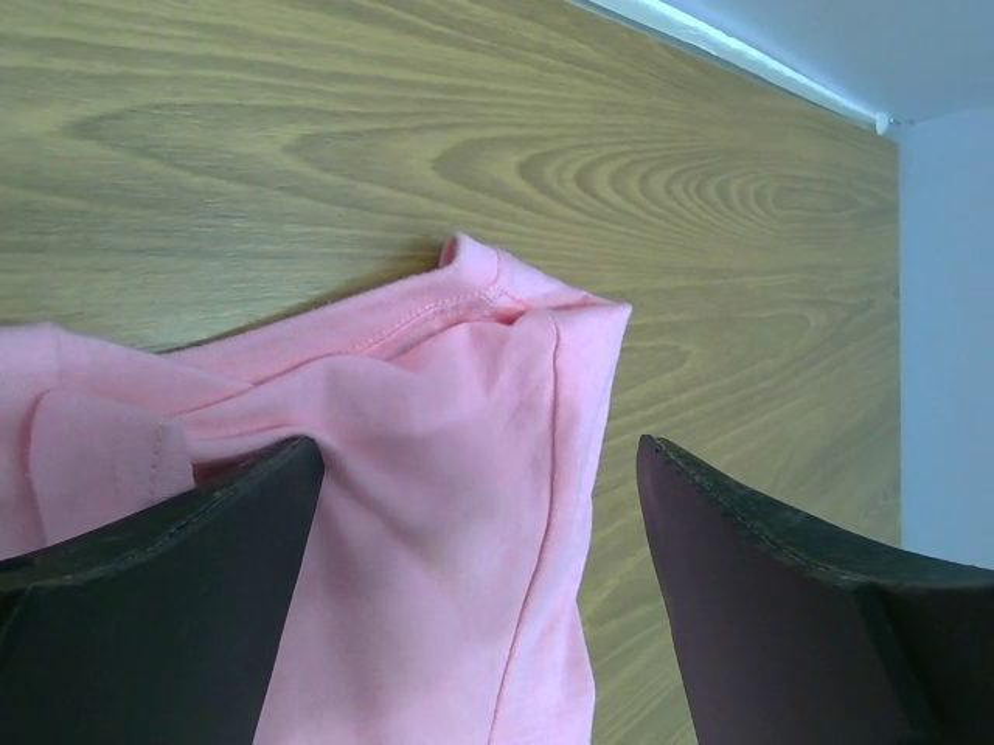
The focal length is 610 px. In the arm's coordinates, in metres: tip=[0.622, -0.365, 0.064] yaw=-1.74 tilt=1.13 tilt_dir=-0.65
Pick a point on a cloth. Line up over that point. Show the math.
Cloth: at (451, 388)
Where the gripper would land: (429, 444)
Offset right in the image ≈ 0.007 m
Offset up in the image ≈ 0.015 m
Image right, in the arm's axes = (cos(yaw), sin(yaw)) = (cos(-1.74), sin(-1.74)) = (-0.168, -0.986)
Image up, in the arm's axes = (-sin(yaw), cos(yaw)) = (0.986, -0.168)
Move = offset right × image right + offset up × image up = 0.007 × (-0.168, -0.986) + 0.015 × (0.986, -0.168) = (0.014, -0.009) m
New position = tip + move = (0.622, -0.365) + (0.014, -0.009) = (0.636, -0.374) m
Length of the move = √(0.014² + (-0.009)²) = 0.017 m
Already lined up (within 0.02 m)? 0.017 < 0.02, so yes
